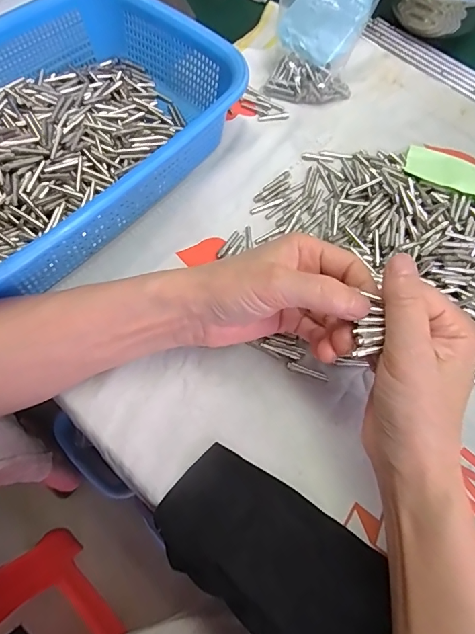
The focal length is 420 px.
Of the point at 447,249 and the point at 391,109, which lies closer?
the point at 447,249

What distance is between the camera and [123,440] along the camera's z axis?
0.902 ft

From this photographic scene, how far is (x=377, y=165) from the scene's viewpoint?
1.181 ft

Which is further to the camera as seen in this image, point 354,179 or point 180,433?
point 354,179

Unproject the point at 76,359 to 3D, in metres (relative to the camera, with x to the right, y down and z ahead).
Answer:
(-0.098, 0.025, 0.259)

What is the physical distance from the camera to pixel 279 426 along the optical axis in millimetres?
284

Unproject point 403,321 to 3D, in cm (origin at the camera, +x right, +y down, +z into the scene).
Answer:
(8.0, 0.2, 20.6)

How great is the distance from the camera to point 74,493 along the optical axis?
944mm

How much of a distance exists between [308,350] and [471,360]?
0.109m

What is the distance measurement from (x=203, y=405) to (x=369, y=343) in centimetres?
12.1

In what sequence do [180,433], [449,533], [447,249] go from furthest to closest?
[447,249], [180,433], [449,533]

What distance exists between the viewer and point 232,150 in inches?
14.56

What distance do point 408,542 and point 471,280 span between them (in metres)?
0.193

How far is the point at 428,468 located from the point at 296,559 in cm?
9.4

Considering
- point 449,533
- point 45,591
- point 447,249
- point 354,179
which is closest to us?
point 449,533

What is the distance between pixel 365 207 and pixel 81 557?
90.2 cm

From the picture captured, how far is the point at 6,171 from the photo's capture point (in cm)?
32.2

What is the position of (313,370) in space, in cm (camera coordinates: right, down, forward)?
(5.2, 3.6, 29.8)

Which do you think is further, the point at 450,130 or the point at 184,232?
the point at 450,130

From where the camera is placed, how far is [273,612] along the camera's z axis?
0.242 metres

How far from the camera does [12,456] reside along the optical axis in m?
0.720

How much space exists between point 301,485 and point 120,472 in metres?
0.112

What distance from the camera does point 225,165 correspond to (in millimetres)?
362
